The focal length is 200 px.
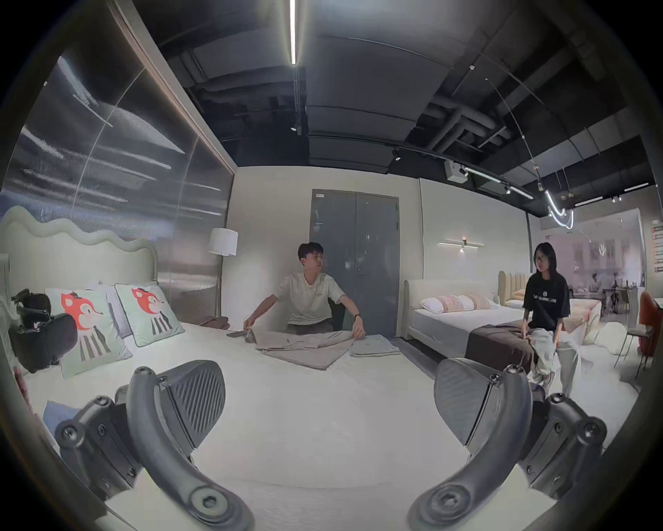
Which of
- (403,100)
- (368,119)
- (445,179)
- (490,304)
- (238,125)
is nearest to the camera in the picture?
(403,100)

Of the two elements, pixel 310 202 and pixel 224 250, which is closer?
pixel 224 250

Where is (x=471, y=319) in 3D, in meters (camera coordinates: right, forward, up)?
(1.593, 1.817, -0.606)

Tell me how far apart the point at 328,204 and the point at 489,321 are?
2.743 metres

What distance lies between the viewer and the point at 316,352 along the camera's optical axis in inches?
39.83

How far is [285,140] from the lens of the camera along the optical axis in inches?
118.63

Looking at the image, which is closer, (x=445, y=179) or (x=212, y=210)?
(x=212, y=210)

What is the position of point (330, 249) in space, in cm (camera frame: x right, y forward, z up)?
(-1.5, 296.6, 26.6)

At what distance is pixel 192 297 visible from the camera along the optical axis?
1969mm

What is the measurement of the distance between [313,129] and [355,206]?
1361mm

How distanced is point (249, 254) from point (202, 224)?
2.863 ft

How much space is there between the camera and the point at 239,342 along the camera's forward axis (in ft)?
3.529

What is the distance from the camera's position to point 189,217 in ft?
6.119

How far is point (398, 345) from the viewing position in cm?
260.2

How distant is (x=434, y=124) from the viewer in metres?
2.578

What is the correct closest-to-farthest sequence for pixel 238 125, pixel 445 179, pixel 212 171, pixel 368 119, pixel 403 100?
pixel 403 100 < pixel 368 119 < pixel 212 171 < pixel 238 125 < pixel 445 179

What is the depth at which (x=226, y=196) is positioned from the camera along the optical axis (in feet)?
9.056

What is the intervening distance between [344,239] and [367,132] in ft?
5.236

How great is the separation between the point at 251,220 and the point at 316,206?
41.71 inches

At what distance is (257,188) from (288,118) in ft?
4.740

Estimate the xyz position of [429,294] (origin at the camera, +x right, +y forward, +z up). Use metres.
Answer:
(1.513, 2.794, -0.435)

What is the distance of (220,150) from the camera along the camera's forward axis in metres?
2.209
